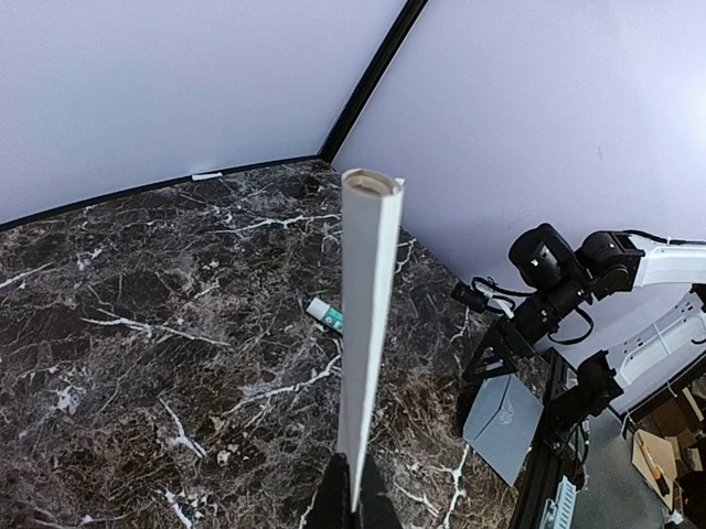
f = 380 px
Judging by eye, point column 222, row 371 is 38.2 centimeters from the camera.
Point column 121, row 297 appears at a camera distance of 37.7 centimeters.
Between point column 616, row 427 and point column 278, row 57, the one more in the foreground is point column 278, row 57.
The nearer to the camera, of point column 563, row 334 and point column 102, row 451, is point column 102, row 451.
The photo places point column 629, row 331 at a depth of 67.3 centimeters.
